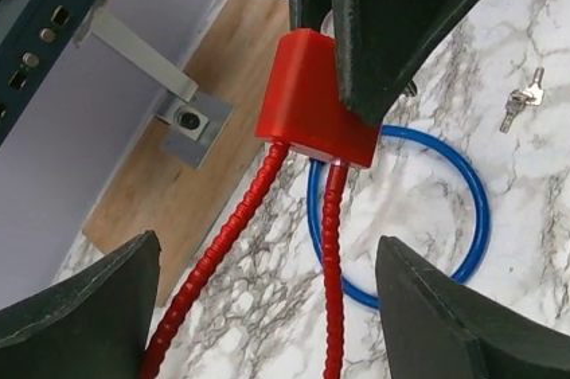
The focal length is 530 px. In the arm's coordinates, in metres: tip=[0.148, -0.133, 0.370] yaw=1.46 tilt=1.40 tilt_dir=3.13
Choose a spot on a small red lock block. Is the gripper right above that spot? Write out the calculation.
Small red lock block: at (305, 116)
Spot straight below the gripper: (267, 250)
Offset right in the picture ≈ 0.023 m
Offset up in the picture ≈ 0.028 m
Picture right, in the arm's axes = (cos(yaw), sin(yaw)) = (cos(1.46), sin(1.46)) = (0.111, 0.994)
Picture up, in the arm's axes = (-sin(yaw), cos(yaw)) = (-0.994, 0.111)
Move = offset right · picture right + offset up · picture up = 0.023 · (0.111, 0.994) + 0.028 · (-0.994, 0.111) = (-0.025, 0.026) m
Goal = tip + move = (0.148, -0.133) + (-0.025, 0.026) = (0.123, -0.107) m
Distance to move = √((-0.025)² + 0.026²) = 0.036 m
Lined up (within 0.02 m)? 0.036 ≥ 0.02, so no
